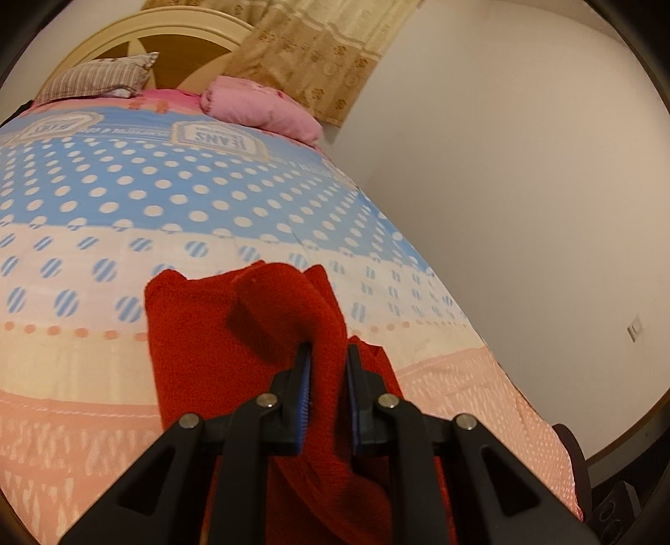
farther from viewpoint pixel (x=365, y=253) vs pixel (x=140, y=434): Pixel (x=365, y=253)
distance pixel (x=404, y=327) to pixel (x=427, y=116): 1674 mm
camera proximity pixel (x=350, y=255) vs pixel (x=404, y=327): Pixel (x=404, y=327)
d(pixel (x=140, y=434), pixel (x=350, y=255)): 412 mm
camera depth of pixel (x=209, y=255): 289 mm
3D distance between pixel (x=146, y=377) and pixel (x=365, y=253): 421 mm
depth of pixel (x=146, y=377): 160 mm
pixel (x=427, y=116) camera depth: 1372 mm
